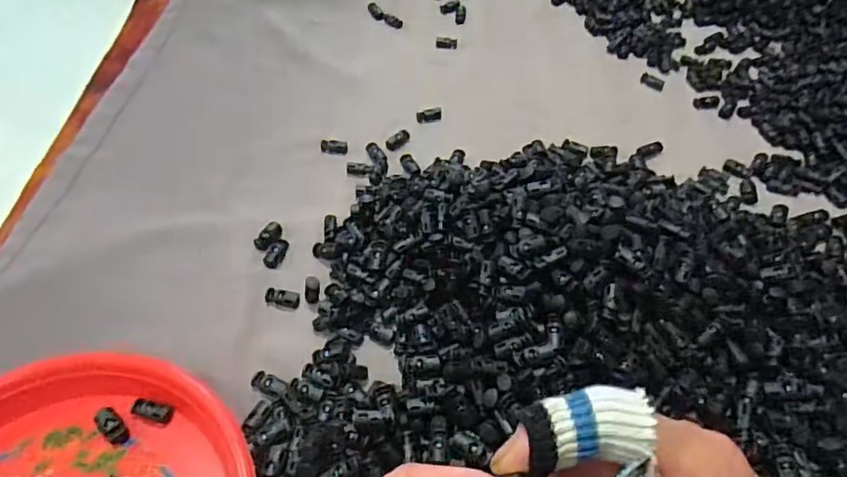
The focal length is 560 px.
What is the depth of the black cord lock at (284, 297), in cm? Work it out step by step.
Endpoints: (264, 295), (300, 302)
Physical size: about 3.0 cm
Size in the image = sqrt((300 - 264)^2 + (302 - 295)^2) = 37 px
Depth = focal length * physical size / size in the image = 560 * 3.0 / 37 = 45.4 cm
